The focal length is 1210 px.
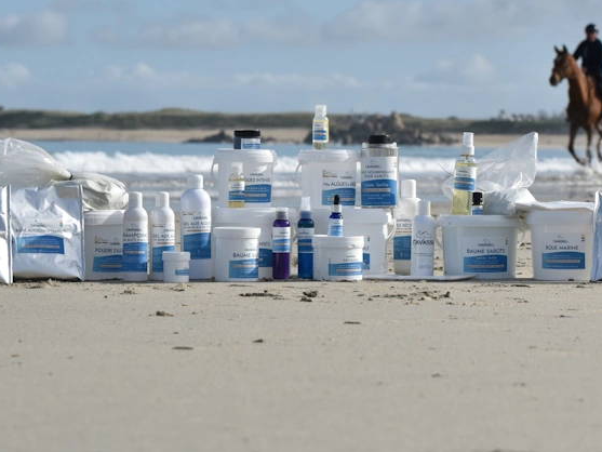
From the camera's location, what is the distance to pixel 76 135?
208ft

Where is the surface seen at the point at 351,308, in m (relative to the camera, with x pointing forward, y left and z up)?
(5.14, -0.22, -0.35)

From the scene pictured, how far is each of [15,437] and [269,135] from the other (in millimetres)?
66789

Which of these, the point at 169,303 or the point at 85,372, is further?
the point at 169,303

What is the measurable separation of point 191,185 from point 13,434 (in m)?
3.33

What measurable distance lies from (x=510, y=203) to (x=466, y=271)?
430 millimetres

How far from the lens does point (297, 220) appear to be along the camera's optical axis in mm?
6409

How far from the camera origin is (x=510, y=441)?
2.83m

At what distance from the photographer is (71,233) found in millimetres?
6154

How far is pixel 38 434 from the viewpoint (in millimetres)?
2982

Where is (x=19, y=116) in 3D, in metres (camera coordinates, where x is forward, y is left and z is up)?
(75.20, 17.17, 6.75)

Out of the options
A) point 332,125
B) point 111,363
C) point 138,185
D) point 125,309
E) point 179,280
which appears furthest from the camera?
point 332,125

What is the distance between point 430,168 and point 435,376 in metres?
23.3

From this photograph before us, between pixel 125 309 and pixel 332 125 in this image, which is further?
pixel 332 125

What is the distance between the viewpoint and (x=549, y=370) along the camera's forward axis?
367cm

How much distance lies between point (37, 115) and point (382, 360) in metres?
72.9

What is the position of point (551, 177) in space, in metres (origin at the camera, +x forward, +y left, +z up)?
(22.57, -4.75, 0.90)

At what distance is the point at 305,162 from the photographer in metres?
6.39

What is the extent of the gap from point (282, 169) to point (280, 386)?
20229 millimetres

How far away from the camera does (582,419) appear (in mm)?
3035

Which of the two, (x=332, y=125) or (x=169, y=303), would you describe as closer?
(x=169, y=303)

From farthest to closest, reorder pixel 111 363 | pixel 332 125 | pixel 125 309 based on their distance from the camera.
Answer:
1. pixel 332 125
2. pixel 125 309
3. pixel 111 363

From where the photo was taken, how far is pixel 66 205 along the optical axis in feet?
20.2
